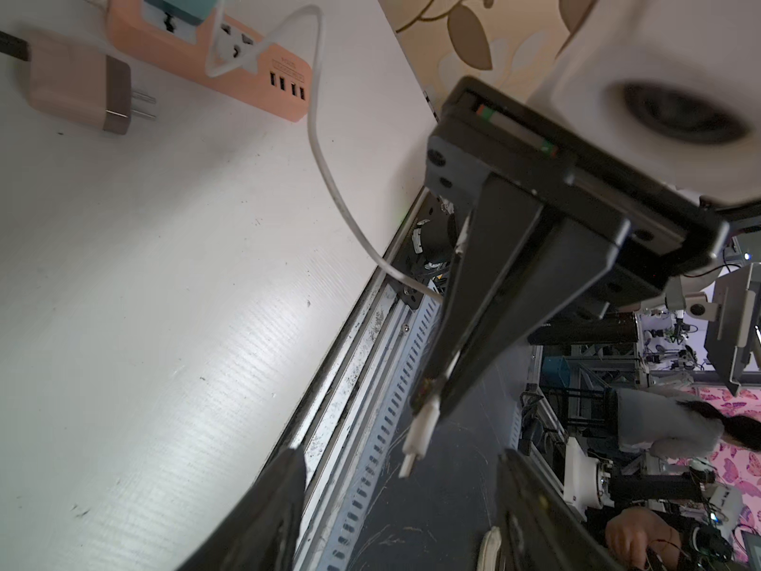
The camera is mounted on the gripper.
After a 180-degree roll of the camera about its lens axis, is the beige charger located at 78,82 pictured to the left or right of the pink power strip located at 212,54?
right

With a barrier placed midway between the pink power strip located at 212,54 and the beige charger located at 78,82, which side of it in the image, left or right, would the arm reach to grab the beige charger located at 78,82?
left

